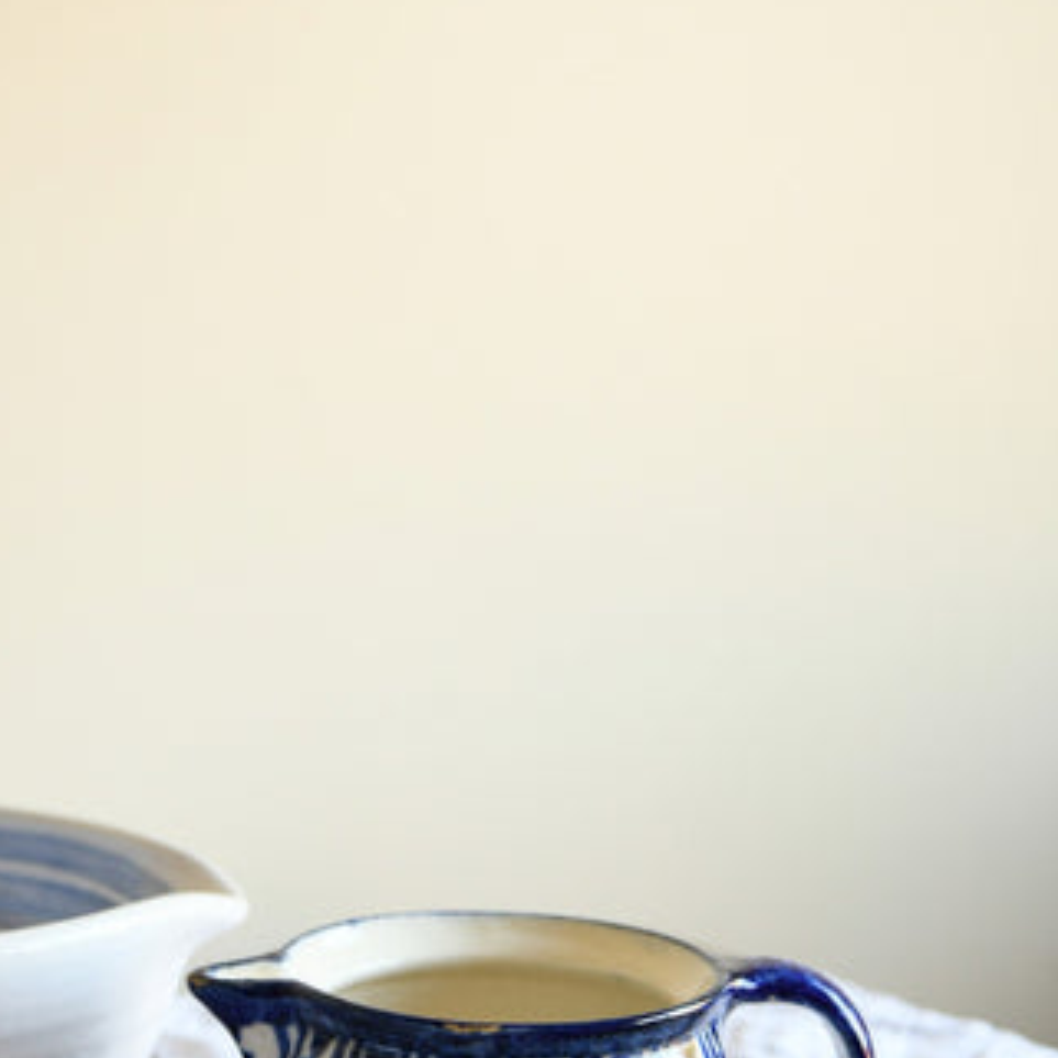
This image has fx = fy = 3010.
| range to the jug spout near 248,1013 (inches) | 25.3 |
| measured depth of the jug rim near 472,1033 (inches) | 23.9 |
